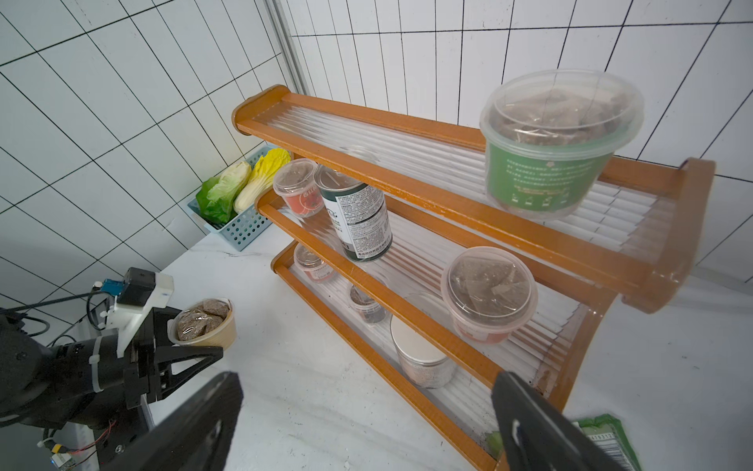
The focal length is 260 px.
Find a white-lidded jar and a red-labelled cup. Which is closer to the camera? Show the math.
White-lidded jar: at (490, 291), depth ≈ 23.5 cm
Red-labelled cup: at (294, 185), depth ≈ 40.4 cm
Compare the depths: 23.5 < 40.4
Closer to the camera: white-lidded jar
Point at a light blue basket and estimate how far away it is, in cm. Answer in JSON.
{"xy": [249, 223], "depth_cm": 66.1}
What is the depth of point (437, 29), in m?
0.47
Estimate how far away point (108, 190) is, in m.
0.59
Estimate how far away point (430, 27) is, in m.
0.48
